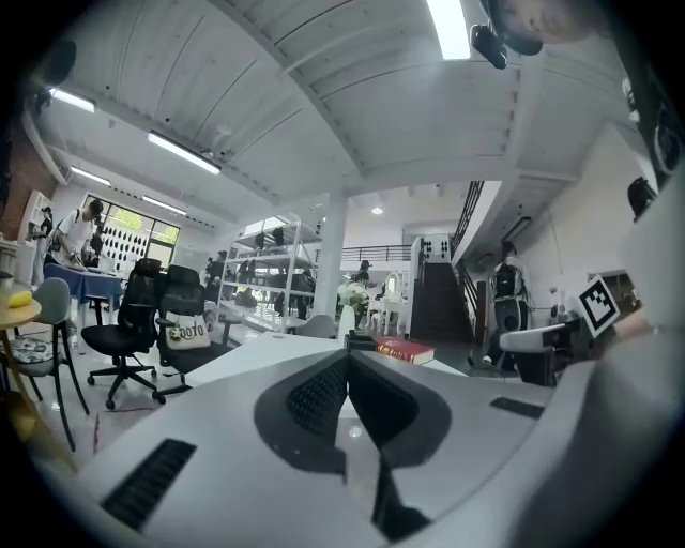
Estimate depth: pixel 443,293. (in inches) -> Around 188.3 in
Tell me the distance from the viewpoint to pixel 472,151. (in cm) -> Around 144.1 cm
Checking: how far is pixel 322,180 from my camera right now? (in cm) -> Around 251.7 cm
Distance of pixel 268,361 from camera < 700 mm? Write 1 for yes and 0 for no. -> 1
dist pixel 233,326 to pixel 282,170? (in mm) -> Around 3049 mm
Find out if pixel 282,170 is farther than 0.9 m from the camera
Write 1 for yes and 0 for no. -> 1
